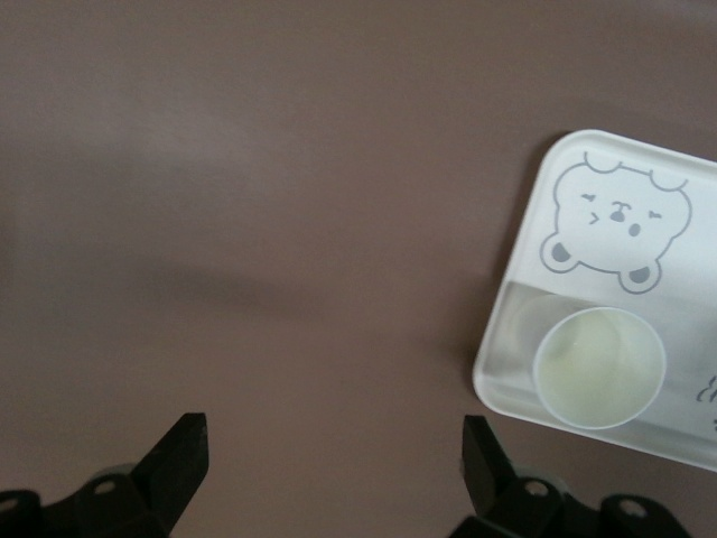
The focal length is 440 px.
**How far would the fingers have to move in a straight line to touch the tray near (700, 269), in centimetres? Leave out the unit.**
31.7

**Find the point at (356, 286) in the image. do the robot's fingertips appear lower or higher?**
lower

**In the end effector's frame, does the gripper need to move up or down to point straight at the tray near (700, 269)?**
up

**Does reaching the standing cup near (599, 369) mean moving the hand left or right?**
right

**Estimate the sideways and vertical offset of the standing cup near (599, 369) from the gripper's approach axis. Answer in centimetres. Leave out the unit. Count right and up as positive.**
(19.2, -2.5)

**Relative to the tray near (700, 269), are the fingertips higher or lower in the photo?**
lower

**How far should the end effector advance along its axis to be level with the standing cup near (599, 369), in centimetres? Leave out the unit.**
16.5

